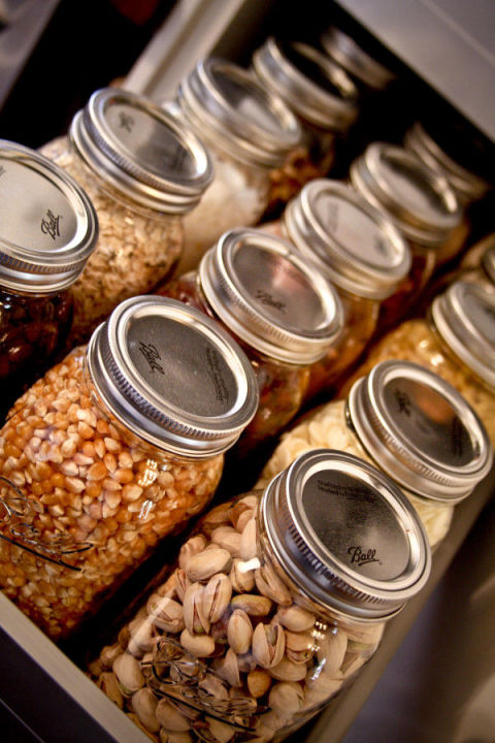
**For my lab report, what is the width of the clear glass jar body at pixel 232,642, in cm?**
10.7

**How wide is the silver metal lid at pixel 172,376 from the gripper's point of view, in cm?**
8.5

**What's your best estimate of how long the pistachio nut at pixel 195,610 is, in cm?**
2.4

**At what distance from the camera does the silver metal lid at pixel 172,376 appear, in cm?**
47.0

